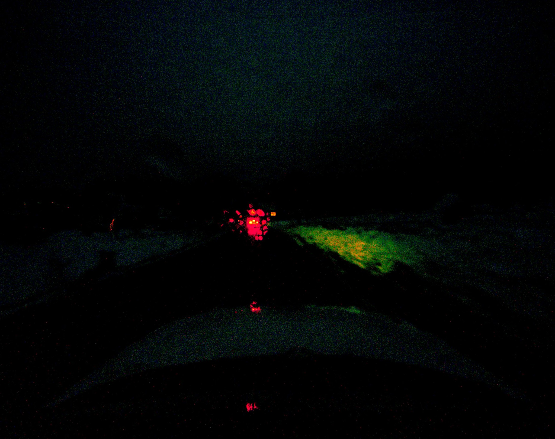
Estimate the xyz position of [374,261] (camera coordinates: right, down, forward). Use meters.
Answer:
(2.52, 1.08, 5.77)

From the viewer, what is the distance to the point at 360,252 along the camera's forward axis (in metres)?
7.15

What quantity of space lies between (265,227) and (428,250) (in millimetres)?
36386

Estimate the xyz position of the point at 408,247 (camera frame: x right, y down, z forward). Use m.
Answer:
(3.34, 0.70, 5.64)

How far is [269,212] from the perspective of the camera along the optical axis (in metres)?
40.9

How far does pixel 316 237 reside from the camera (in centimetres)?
1373

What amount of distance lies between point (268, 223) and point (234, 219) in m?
25.3

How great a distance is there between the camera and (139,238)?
41.2 m

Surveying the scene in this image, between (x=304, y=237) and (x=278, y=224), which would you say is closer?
(x=304, y=237)

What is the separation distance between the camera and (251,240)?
56.7 ft

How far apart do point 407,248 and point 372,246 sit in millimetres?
1513

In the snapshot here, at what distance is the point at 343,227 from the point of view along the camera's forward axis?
40.5 ft

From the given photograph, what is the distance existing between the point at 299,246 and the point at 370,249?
6.14 meters

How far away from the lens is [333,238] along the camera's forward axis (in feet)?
36.4

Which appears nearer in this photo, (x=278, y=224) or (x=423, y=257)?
(x=423, y=257)

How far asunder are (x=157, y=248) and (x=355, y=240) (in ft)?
83.5

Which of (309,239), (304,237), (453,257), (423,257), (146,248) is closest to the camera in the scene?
(453,257)

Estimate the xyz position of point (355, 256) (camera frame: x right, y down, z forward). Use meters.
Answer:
(2.44, 1.13, 6.96)

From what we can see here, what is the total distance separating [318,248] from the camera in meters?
10.8

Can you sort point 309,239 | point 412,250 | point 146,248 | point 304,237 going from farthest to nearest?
1. point 146,248
2. point 304,237
3. point 309,239
4. point 412,250

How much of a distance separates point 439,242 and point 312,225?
16788 millimetres

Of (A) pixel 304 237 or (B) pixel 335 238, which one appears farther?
(A) pixel 304 237

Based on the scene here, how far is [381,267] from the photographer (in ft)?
17.2
